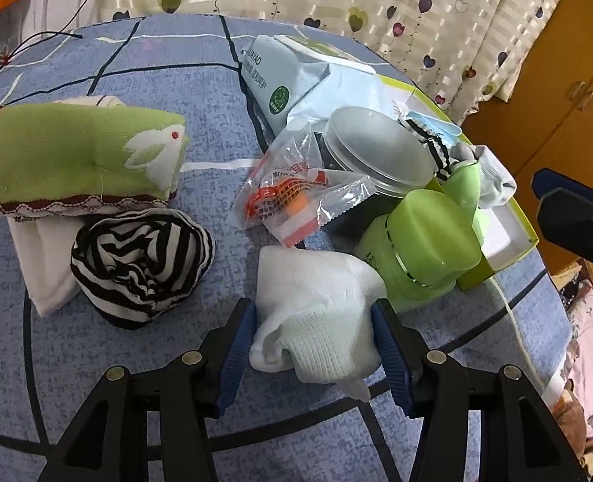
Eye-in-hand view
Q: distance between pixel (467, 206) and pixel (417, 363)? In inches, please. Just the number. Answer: 6.6
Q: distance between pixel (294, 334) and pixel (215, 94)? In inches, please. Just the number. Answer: 8.7
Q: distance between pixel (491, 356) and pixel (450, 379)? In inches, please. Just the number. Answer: 5.7
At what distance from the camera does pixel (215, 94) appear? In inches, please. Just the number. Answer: 8.5
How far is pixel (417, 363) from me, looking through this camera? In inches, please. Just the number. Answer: 2.8
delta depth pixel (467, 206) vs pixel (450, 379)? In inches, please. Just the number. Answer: 5.0
